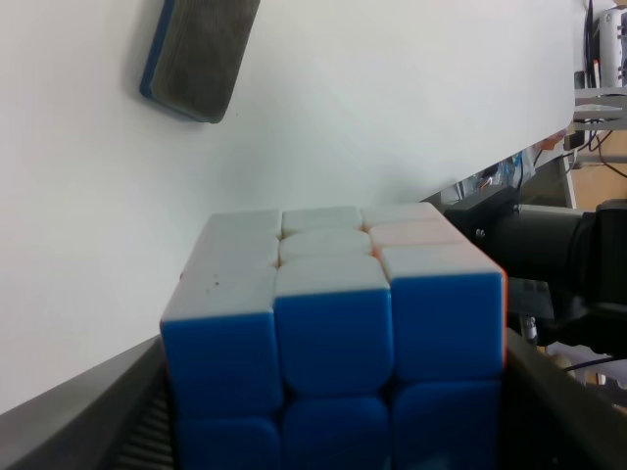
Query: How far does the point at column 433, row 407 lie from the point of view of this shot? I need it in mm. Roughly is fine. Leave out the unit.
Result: 108
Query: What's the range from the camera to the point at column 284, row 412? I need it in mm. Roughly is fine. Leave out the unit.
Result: 107
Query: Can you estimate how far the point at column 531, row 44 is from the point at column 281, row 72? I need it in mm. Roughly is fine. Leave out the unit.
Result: 391
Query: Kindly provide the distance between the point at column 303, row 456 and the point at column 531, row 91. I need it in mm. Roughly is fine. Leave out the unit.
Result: 704
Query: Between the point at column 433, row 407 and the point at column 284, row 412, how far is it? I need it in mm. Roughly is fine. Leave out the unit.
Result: 27
